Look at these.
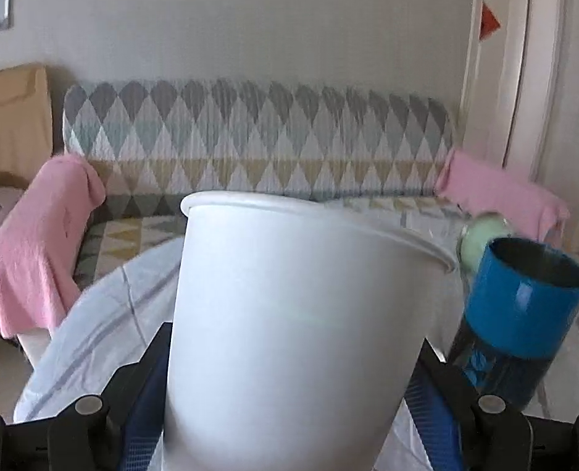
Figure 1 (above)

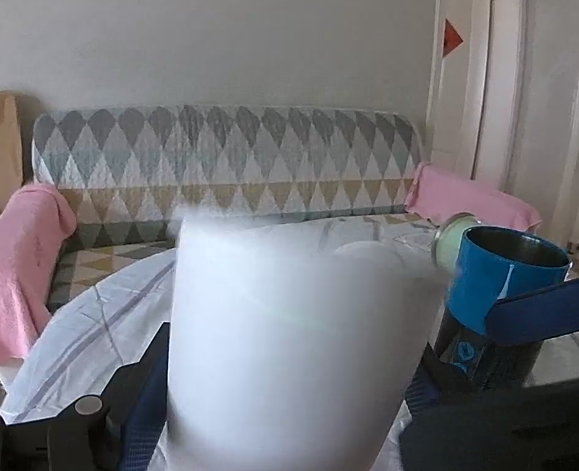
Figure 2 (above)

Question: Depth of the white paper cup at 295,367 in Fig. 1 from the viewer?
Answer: 0.07 meters

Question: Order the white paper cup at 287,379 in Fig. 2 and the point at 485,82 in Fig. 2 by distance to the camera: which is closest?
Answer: The white paper cup at 287,379 in Fig. 2

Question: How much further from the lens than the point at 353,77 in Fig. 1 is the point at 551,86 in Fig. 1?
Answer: 0.49 meters

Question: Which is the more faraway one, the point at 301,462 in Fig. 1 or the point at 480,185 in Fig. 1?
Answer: The point at 480,185 in Fig. 1

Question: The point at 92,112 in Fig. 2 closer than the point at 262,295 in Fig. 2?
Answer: No

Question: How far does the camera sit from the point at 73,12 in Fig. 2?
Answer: 1.03 meters

